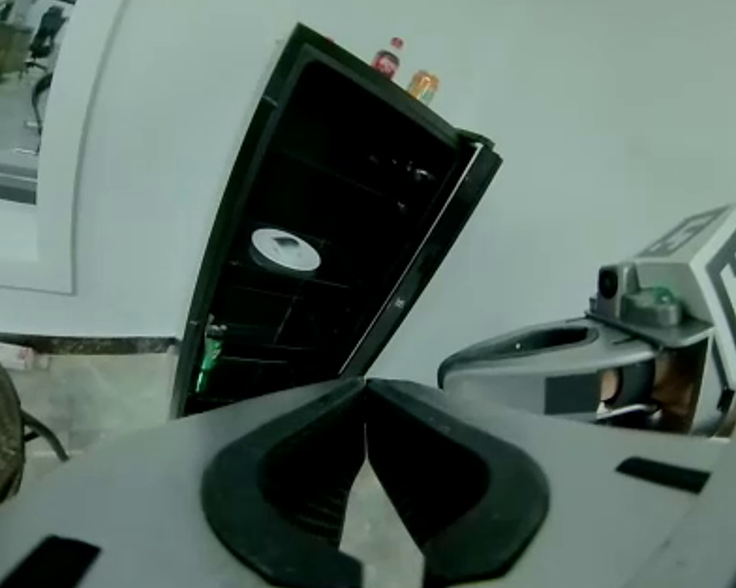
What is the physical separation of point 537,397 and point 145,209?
0.771 m

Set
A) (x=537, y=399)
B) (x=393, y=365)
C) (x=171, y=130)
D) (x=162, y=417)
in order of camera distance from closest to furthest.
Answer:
(x=537, y=399) → (x=171, y=130) → (x=162, y=417) → (x=393, y=365)

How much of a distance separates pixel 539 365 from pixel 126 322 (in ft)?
3.280

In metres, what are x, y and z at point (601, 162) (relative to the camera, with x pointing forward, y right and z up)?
(0.569, 0.621, 0.318)

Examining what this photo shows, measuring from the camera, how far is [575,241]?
642 mm

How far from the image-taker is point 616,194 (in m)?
0.561

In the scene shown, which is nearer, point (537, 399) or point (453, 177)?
point (537, 399)

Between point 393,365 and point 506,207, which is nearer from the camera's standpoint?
point 506,207

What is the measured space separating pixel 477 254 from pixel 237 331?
0.772 metres

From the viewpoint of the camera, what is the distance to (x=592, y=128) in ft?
1.865

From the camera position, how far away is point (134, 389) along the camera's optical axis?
72.2cm

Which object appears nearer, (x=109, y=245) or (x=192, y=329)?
(x=192, y=329)

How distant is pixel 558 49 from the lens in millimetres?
573

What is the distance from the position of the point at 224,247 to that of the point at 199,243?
385mm

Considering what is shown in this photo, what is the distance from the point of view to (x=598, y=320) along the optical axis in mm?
158

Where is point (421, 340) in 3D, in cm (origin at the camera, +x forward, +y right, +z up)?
(95.2, 17.9, -16.0)

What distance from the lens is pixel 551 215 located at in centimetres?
67.5

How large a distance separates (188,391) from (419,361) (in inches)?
27.35

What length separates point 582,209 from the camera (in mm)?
620

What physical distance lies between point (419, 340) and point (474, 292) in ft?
0.819

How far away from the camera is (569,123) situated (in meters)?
0.605

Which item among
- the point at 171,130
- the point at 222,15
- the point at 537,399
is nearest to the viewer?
the point at 537,399

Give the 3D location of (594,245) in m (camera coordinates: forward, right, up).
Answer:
(0.614, 0.583, 0.105)
